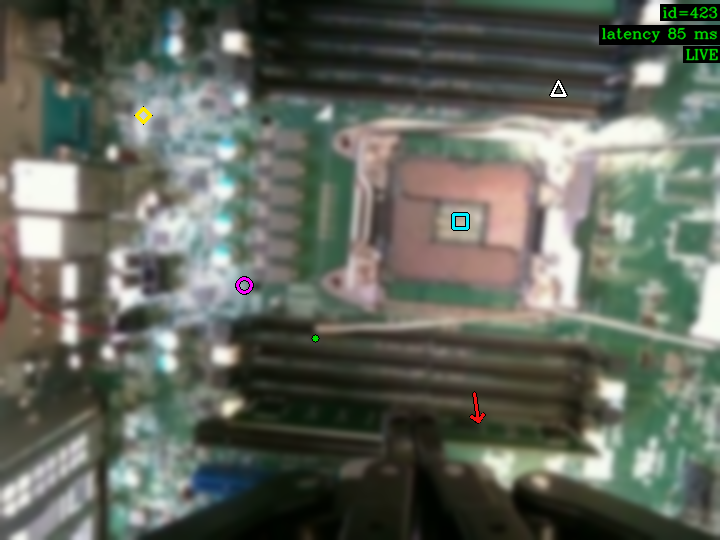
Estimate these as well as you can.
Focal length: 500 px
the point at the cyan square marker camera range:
7.8 inches
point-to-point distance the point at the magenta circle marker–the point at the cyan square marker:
3.6 inches
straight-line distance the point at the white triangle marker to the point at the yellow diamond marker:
6.4 inches
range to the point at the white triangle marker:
7.4 inches
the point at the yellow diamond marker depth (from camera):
8.0 inches
